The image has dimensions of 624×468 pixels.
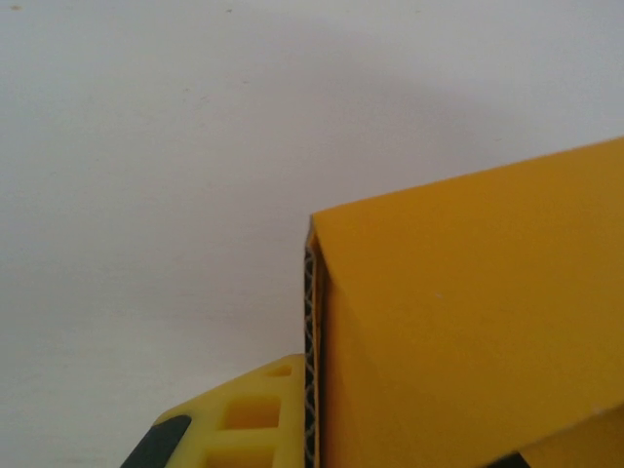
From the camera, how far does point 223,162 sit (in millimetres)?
202

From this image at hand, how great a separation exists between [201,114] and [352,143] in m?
0.09

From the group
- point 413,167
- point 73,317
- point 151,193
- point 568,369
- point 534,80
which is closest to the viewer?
point 568,369

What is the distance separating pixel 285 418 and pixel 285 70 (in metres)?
0.21

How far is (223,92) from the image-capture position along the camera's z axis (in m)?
0.21

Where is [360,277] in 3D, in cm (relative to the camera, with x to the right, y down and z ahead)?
(0.9, 0.7, 6.6)

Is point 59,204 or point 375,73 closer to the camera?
point 59,204

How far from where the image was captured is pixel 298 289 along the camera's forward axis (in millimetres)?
197

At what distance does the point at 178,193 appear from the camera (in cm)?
19.1

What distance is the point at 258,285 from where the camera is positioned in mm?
191

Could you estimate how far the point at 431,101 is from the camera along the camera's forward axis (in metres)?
0.26

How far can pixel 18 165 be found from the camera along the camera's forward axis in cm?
17.2

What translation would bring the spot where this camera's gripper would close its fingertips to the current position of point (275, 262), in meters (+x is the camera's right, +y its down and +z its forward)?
(-0.019, -0.020, 0.104)

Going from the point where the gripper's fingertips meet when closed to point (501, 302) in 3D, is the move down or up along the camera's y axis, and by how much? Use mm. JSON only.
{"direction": "up", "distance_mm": 23}

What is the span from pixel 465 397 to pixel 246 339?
0.14m

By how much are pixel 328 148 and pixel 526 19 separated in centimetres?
23.8

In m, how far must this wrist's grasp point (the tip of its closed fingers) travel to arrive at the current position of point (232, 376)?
0.10

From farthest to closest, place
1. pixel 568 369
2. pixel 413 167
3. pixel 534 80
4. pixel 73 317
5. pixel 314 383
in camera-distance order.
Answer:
pixel 534 80 → pixel 413 167 → pixel 73 317 → pixel 314 383 → pixel 568 369

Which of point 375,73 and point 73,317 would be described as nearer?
point 73,317

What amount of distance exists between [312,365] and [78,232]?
0.14 m

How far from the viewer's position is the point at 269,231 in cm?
20.0

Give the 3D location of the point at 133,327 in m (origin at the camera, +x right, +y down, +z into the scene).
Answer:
(-0.078, 0.041, 0.169)

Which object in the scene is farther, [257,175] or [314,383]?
[257,175]

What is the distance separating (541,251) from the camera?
2.70 inches

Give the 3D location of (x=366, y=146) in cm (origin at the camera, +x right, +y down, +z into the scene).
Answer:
(3.5, -5.3, 23.4)

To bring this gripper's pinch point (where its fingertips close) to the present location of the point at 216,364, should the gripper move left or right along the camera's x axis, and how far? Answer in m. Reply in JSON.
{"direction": "left", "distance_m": 0.044}
